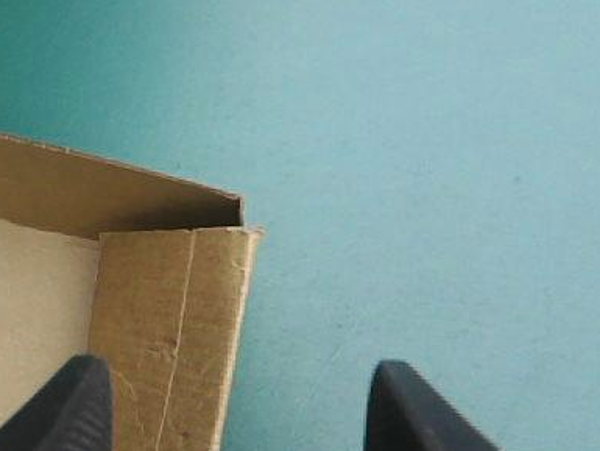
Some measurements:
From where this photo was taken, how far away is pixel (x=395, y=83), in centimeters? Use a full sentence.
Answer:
In this image, the depth of pixel (x=395, y=83) is roughly 39.4 cm.
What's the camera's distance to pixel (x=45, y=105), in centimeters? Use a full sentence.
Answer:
Looking through the camera, pixel (x=45, y=105) is about 36.9 cm away.
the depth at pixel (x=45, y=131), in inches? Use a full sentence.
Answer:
Pixel (x=45, y=131) has a depth from the camera of 14.5 in.
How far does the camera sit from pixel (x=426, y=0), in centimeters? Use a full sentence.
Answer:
Pixel (x=426, y=0) sits 40.2 cm from the camera.
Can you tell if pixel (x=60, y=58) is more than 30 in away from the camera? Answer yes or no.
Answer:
no
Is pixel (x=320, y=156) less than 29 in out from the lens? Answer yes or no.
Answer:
yes
